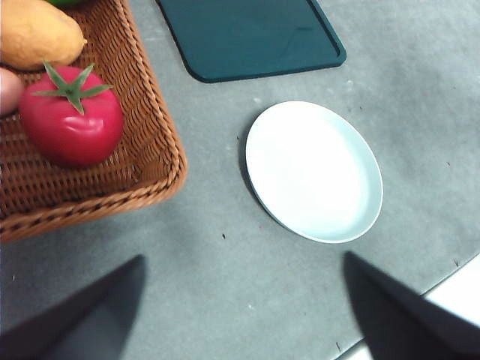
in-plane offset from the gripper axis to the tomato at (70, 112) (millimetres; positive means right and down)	[-134, -29]
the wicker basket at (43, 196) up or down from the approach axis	down
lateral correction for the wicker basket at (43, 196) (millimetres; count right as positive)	-176
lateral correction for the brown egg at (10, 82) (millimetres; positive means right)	-200
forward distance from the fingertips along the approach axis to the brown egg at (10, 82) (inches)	8
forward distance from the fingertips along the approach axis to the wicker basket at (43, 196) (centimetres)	17
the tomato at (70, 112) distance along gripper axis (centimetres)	16
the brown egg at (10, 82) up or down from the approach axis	up
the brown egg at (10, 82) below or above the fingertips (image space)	above
